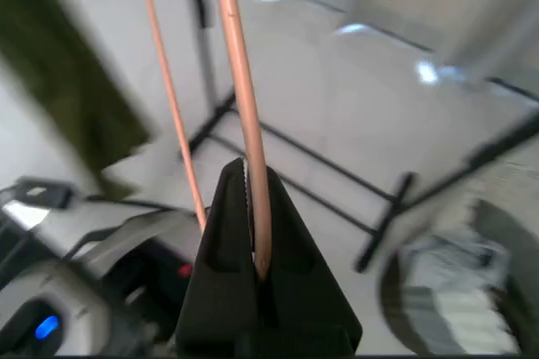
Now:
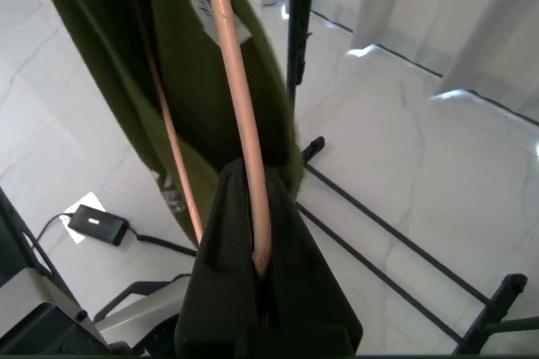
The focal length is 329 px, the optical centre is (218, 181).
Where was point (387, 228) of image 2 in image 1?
[307, 152]
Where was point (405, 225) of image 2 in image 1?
[322, 147]
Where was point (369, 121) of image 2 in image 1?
[284, 60]
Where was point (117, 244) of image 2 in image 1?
[64, 207]
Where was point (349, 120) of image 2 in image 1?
[266, 62]
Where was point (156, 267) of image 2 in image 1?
[107, 222]
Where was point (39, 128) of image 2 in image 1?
out of view
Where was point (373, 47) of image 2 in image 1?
out of view
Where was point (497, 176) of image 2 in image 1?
[392, 95]
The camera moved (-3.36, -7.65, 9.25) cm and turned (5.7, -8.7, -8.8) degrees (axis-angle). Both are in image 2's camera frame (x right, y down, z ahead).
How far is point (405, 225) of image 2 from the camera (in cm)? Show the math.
In image 1: (322, 147)
Lens distortion: small
Without the rotation = (322, 147) rotated by (-5.7, 8.7, 8.8) degrees = (381, 200)
Disparity in y = 200 − 225 = -25 px
Pixels from centre = 200 − 181 = 19 px
Depth = (focal length × move down − pixels from centre × move ahead) / disparity = (329 × (-7.65) − 19 × 9.25) / (-25) = (-2516.85 − 175.75) / (-25) = -2692.6 / (-25) = 107.7 cm
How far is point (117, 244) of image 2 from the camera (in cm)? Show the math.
In image 1: (64, 207)
Lens distortion: small
Without the rotation = (64, 207) rotated by (-5.7, 8.7, 8.8) degrees = (116, 219)
Disparity in y = 219 − 244 = -25 px
Pixels from centre = 219 − 181 = 38 px
Depth = (focal length × move down − pixels from centre × move ahead) / disparity = (329 × (-7.65) − 38 × 9.25) / (-25) = (-2516.85 − 351.5) / (-25) = -2868.35 / (-25) = 114.7 cm
